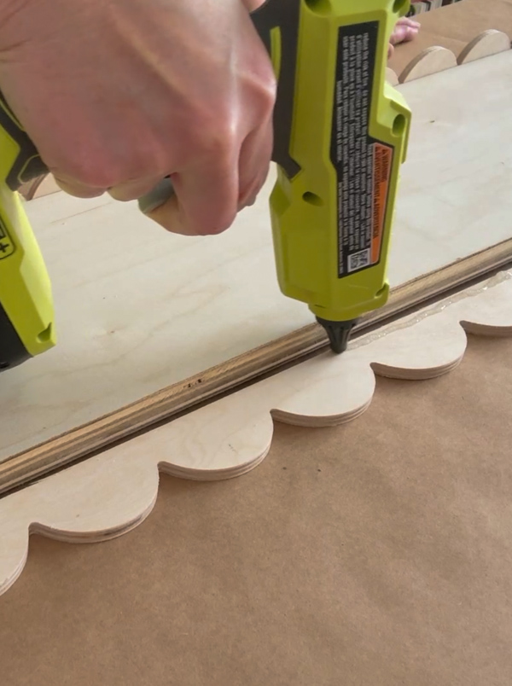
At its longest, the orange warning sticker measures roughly six centimetres.
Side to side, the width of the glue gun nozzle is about two centimetres.
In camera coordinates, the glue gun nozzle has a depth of sixty centimetres.
